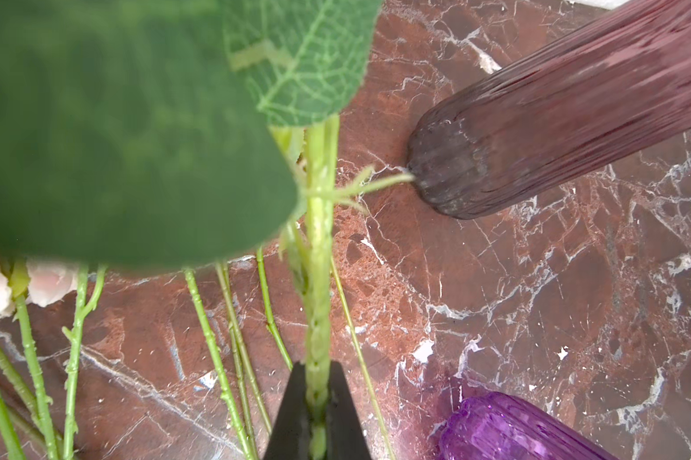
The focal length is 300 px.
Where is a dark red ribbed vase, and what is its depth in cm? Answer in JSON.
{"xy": [646, 74], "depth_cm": 12.8}
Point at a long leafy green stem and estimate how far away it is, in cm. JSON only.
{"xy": [228, 399], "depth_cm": 20.9}
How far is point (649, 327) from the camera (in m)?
0.333
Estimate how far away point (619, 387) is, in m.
0.308
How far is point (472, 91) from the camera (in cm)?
21.9
